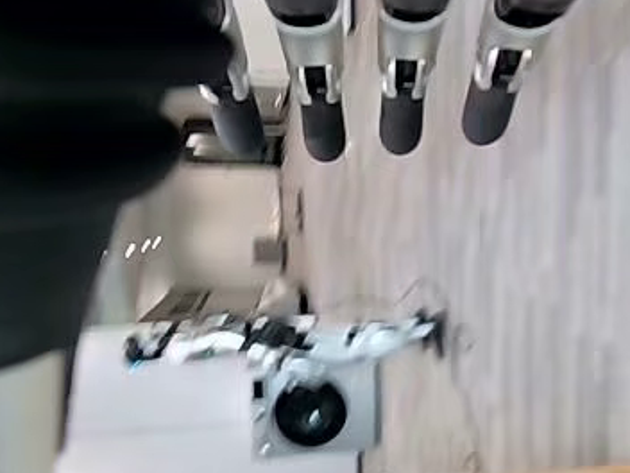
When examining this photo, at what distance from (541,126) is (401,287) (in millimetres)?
870

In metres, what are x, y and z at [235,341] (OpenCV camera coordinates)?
(-0.219, 0.289, 1.568)

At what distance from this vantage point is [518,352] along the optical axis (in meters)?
1.26

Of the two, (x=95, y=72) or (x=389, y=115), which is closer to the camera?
(x=95, y=72)

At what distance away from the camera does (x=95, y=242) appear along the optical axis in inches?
3.39

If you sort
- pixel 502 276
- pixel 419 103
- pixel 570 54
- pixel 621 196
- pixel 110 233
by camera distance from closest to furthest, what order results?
pixel 110 233 → pixel 419 103 → pixel 621 196 → pixel 570 54 → pixel 502 276

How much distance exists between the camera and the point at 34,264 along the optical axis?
0.08 metres

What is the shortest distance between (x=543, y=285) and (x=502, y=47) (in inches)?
44.78

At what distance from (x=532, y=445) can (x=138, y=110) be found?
134.0cm

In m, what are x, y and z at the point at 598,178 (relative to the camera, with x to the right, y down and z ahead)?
(0.515, -0.105, 1.006)

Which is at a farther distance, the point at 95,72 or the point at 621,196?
the point at 621,196

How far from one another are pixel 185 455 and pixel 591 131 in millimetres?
2006

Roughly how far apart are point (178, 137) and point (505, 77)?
96mm

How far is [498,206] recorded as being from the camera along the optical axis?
1325 millimetres

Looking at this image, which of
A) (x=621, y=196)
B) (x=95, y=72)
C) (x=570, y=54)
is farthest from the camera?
(x=570, y=54)

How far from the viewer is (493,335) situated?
1366 mm

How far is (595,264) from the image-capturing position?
1.02m

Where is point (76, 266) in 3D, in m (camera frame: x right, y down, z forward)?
(-0.035, 0.004, 0.086)

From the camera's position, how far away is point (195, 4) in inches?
2.72

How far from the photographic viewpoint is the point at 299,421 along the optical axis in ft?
7.01

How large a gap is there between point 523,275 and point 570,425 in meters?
0.32

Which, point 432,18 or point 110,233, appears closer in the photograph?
point 110,233

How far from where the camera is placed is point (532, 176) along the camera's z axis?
47.20 inches
